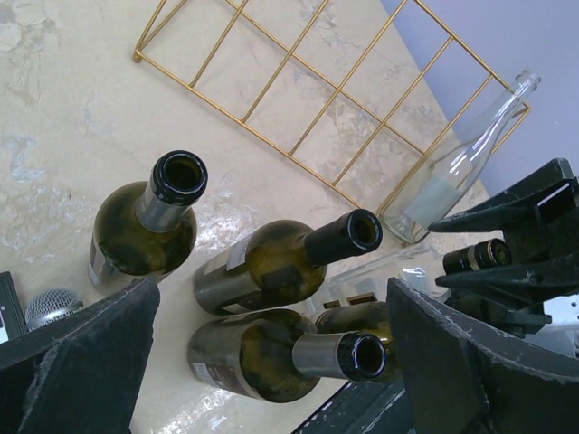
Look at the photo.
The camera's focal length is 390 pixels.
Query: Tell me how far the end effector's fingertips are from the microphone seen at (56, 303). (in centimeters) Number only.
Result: 31
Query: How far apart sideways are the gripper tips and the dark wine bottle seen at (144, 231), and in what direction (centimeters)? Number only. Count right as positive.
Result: -9
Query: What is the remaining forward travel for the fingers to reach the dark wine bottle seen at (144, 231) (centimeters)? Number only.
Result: 9
